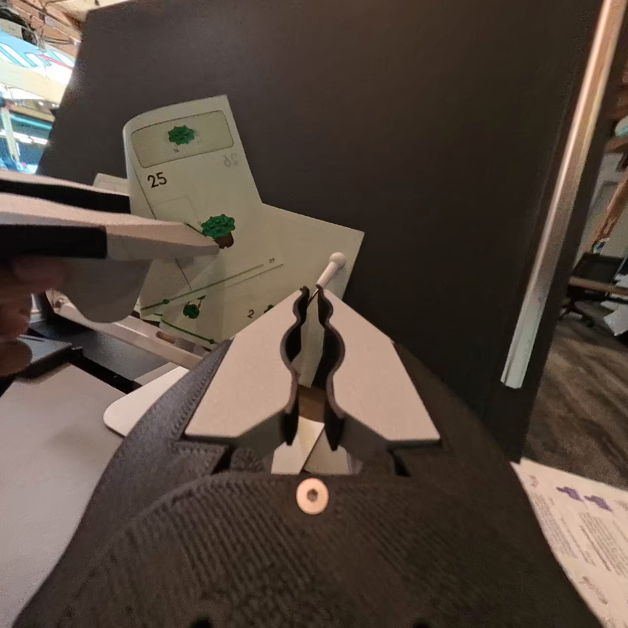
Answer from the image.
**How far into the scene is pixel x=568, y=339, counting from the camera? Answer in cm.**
315.4 centimetres

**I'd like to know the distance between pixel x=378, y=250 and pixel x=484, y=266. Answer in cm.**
5.5 centimetres

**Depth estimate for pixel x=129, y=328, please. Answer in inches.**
7.4 inches

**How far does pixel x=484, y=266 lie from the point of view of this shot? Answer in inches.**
5.3 inches

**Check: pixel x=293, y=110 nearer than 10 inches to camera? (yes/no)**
yes

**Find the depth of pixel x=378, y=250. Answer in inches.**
6.1 inches

